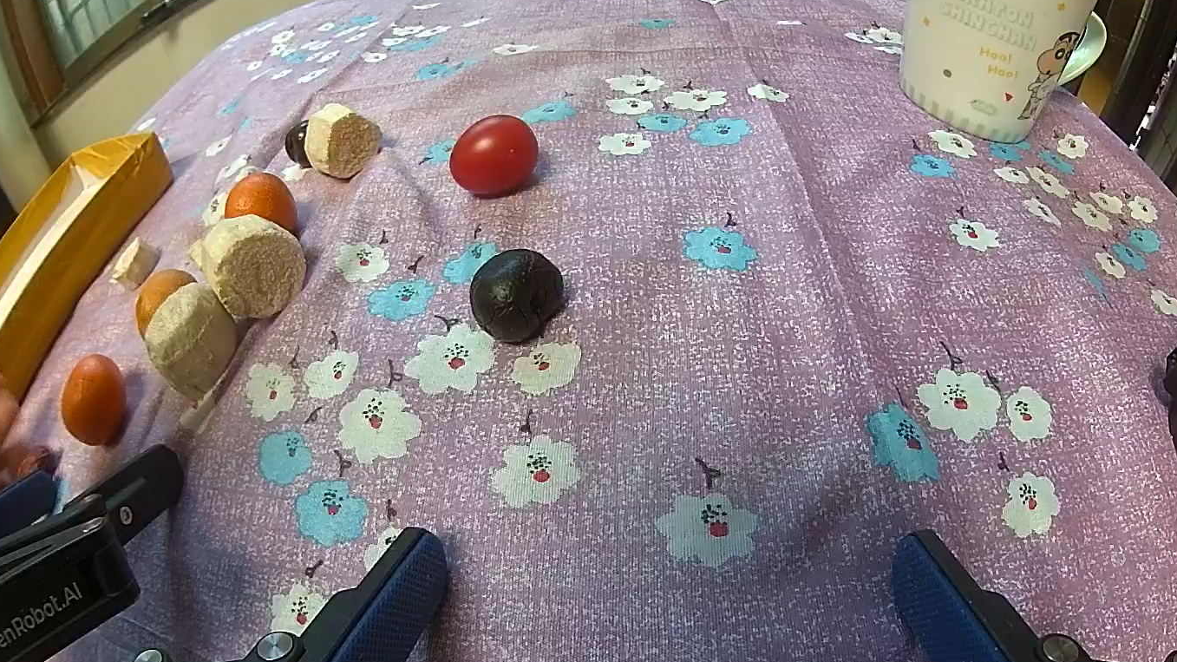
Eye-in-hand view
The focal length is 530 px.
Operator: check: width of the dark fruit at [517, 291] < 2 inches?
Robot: yes
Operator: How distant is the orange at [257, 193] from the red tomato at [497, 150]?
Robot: ~3.9 inches
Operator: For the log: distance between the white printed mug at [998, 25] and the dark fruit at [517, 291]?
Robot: ~9.1 inches
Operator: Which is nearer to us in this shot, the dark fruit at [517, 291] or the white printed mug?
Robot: the dark fruit
